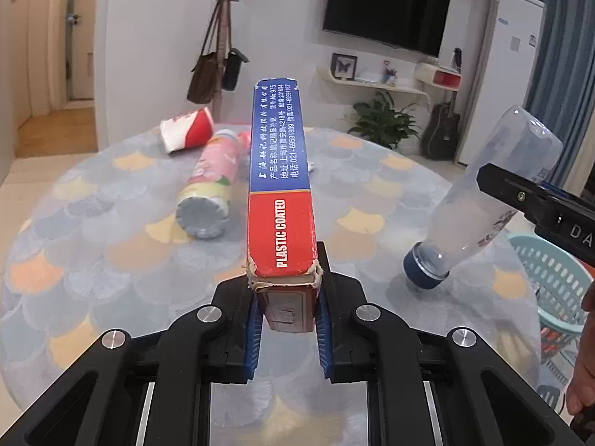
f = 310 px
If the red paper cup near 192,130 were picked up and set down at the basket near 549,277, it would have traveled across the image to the right.
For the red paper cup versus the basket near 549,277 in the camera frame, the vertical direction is up.
